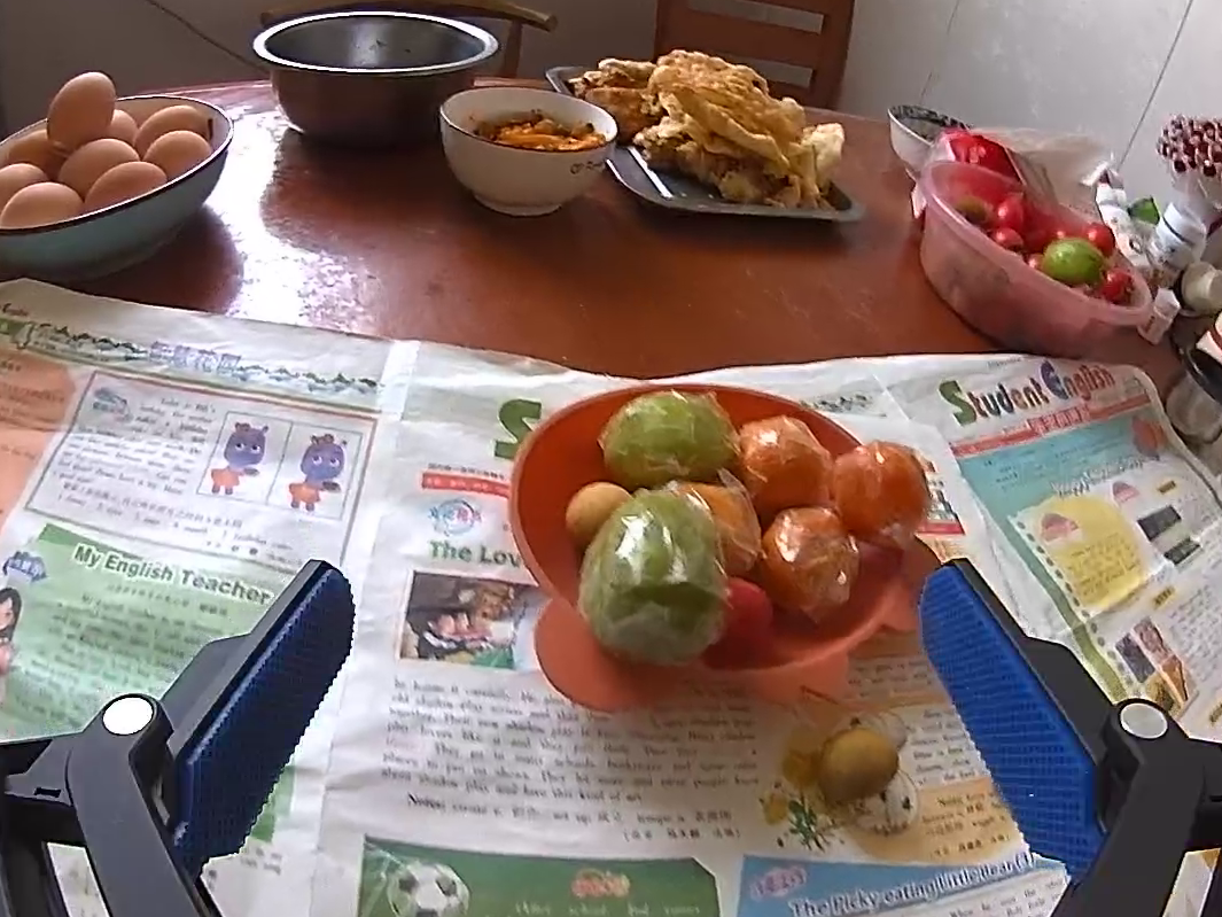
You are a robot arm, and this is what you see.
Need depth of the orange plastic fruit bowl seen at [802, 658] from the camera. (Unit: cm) Its depth is about 21.7 cm.
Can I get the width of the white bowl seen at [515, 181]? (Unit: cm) Looks like 10.2 cm.
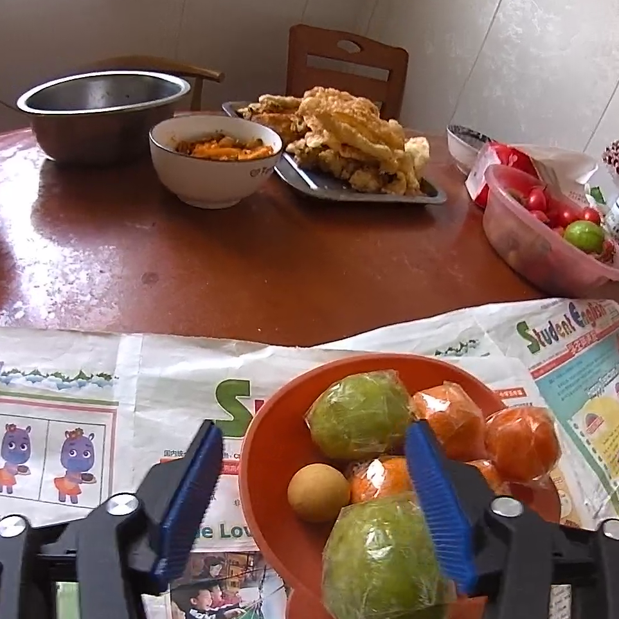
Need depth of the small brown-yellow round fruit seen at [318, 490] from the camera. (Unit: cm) Its depth is about 15.4 cm.
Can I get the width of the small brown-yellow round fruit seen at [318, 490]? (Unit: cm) Looks like 2.6 cm.
